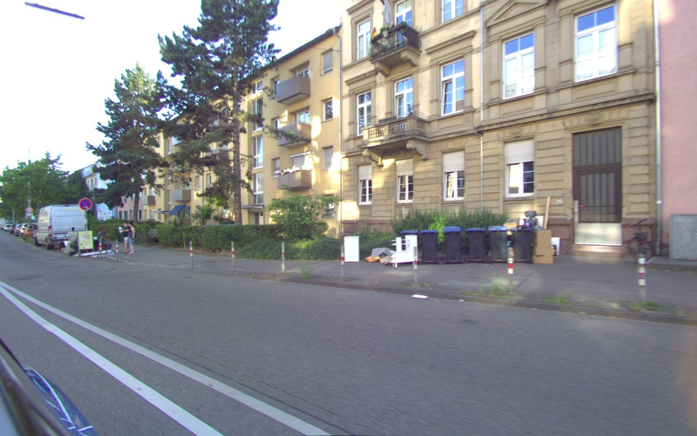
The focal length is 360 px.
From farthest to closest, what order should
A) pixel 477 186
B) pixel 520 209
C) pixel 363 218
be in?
1. pixel 363 218
2. pixel 477 186
3. pixel 520 209

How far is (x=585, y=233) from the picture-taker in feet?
39.8

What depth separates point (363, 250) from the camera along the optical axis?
13.2 m

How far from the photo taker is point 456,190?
15.7 metres

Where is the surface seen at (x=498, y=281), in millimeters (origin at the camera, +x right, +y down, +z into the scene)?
(3133, 1252, 7284)

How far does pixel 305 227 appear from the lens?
1634cm

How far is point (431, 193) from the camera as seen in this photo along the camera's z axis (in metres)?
16.2

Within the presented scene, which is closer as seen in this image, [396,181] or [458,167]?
[458,167]

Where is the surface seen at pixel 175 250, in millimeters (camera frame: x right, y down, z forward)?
(-8578, 1695, 18519)

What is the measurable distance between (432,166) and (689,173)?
27.4ft

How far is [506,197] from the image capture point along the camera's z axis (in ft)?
45.1

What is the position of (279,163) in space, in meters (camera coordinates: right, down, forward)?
(-4.32, -3.52, 24.70)

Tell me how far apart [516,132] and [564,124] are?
1.55 meters

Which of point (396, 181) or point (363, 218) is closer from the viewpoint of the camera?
point (396, 181)

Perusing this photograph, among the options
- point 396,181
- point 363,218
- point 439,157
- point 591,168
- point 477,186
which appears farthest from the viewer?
point 363,218

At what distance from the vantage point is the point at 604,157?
11.7 m

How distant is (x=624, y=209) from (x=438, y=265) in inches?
236

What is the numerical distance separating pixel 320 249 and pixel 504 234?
6.47 meters

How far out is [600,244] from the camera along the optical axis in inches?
458

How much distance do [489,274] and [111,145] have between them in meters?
35.0

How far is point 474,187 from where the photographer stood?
1479cm

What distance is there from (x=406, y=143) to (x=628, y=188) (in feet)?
27.7
